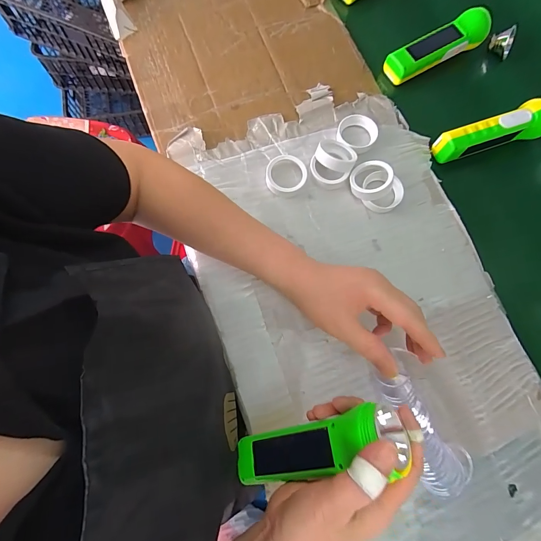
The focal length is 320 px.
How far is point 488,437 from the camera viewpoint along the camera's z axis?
1.103 ft

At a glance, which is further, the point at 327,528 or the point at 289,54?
the point at 289,54

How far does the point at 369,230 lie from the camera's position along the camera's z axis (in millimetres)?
395

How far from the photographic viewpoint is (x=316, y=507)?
0.211 m

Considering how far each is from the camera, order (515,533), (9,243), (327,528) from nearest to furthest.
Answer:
(9,243)
(327,528)
(515,533)

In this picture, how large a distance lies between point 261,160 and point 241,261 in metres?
0.175

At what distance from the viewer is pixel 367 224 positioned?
0.397 m

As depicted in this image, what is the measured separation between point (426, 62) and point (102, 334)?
1.661 feet

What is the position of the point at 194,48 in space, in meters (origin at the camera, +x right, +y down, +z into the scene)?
(-0.107, -0.315, 0.448)

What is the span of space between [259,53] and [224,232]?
31.7 cm

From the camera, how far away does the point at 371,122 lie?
1.372 feet

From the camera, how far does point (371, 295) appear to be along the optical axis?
0.866 ft

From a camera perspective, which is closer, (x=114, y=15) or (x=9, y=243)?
(x=9, y=243)

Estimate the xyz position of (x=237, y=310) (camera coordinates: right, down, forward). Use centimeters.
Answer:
(-3.9, 4.6, 36.8)

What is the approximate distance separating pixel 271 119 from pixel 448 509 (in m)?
0.496

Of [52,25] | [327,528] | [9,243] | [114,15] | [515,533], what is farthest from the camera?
[52,25]

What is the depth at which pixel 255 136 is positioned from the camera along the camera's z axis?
424mm

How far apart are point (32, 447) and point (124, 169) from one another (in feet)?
0.744

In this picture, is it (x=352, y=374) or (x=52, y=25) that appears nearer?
(x=352, y=374)

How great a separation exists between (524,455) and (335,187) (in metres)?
0.362

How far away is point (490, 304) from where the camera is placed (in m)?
0.370

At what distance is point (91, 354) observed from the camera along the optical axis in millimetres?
163

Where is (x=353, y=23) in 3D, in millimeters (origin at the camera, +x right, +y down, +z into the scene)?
(132, -394, 503)
